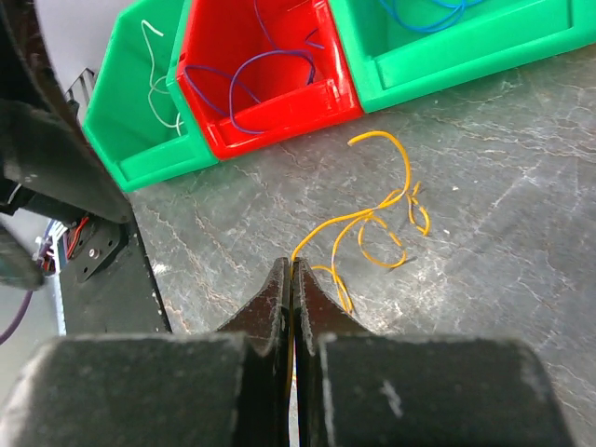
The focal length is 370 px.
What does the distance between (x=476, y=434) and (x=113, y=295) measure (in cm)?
36.1

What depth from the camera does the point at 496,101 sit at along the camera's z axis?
0.681 feet

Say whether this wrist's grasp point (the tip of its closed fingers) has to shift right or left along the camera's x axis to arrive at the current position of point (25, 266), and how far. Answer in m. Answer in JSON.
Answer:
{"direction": "left", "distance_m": 0.105}

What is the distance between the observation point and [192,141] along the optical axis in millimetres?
278

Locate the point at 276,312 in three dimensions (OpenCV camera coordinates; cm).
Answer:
(-0.5, 2.2, 9.3)

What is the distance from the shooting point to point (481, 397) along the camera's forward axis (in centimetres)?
3.1

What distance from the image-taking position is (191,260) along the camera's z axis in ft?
0.980

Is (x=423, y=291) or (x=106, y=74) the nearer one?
(x=423, y=291)

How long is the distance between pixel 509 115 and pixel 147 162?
0.269 meters

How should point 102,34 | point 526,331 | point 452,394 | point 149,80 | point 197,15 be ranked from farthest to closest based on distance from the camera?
point 102,34
point 149,80
point 197,15
point 526,331
point 452,394

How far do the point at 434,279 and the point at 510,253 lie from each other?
1.52 inches

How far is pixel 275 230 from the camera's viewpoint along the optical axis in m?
0.262

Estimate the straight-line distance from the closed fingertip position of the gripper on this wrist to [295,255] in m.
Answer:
0.096

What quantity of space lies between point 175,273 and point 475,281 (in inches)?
8.92

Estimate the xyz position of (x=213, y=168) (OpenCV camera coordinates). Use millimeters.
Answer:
(-74, -50, 324)

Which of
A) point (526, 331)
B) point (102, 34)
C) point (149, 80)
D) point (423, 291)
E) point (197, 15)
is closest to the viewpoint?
point (526, 331)

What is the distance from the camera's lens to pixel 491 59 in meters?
0.182

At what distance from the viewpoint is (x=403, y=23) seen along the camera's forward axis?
10.19 inches

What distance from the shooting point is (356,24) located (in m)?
0.198

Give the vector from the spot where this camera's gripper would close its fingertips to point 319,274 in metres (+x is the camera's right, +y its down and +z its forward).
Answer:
(0.017, 0.013, 0.081)

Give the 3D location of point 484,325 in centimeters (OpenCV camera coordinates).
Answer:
(9.0, 4.9, 17.3)

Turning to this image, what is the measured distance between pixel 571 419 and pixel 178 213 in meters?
0.327

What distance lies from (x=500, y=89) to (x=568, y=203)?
7.8cm

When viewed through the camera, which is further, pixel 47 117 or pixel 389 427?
pixel 47 117

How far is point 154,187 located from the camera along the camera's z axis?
36.5 cm

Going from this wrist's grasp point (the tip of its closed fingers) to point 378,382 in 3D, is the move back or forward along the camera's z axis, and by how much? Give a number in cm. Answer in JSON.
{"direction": "back", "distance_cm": 11.3}

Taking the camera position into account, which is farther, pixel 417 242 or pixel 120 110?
pixel 120 110
